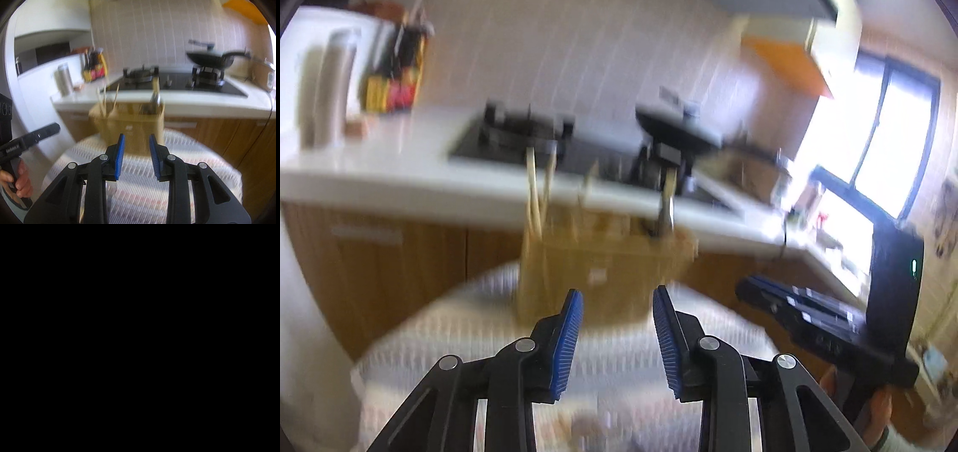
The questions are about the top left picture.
[request] Farther one, the kitchen counter at (172, 98) or the steel flask at (65, 81)?
a) the steel flask b) the kitchen counter
[reply] a
[request] What distance is the black pan at (210, 59) from the camera at?
a) 37 cm b) 23 cm c) 90 cm d) 58 cm
[reply] a
[request] Report the point-to-point distance between the holder at (129, 127) and the black pan at (210, 59).
a) 27 cm b) 48 cm c) 15 cm d) 9 cm
[reply] b
[request] Estimate the camera's range to the holder at (129, 127).
a) 5 cm b) 23 cm c) 11 cm d) 2 cm
[reply] b
